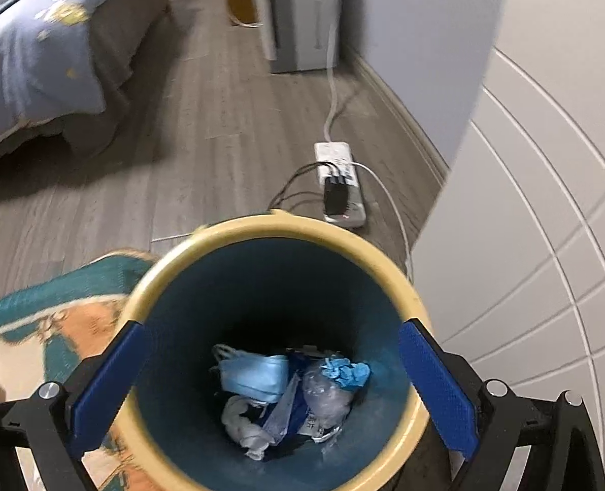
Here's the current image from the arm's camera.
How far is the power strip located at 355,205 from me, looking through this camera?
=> 59.2 centimetres
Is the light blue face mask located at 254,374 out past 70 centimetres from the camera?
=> No
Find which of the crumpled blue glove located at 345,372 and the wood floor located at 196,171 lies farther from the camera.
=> The wood floor
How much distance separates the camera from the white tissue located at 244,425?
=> 33.9 centimetres
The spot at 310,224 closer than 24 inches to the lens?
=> Yes
